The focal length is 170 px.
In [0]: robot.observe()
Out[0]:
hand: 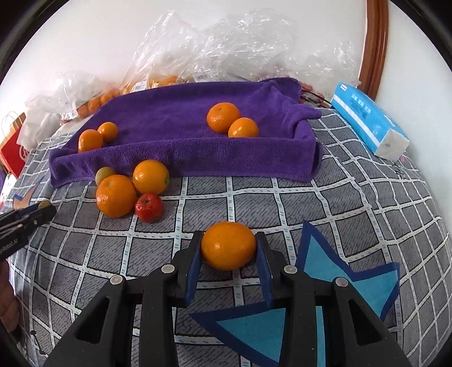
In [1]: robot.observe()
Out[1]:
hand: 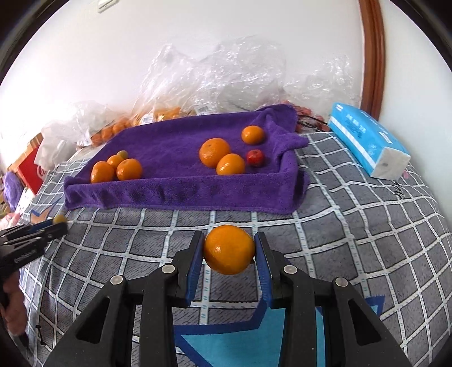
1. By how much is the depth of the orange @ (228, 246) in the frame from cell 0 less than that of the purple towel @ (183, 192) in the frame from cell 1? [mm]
77 mm
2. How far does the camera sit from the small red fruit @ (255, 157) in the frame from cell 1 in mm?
218 mm
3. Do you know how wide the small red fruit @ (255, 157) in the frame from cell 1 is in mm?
24 mm
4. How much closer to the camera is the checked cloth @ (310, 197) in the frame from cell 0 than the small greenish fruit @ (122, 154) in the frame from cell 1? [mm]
118 mm
